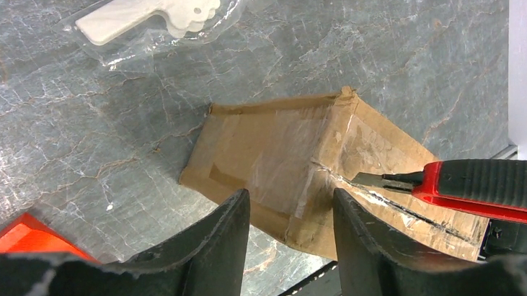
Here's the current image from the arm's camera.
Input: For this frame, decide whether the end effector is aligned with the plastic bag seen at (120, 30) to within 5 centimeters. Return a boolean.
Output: false
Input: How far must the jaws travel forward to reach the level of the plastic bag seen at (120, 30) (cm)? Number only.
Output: 13.1
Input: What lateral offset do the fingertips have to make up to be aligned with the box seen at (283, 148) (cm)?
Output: left: 0.3
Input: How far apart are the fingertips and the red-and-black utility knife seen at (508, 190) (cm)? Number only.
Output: 8.7
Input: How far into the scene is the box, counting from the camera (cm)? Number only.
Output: 16.3
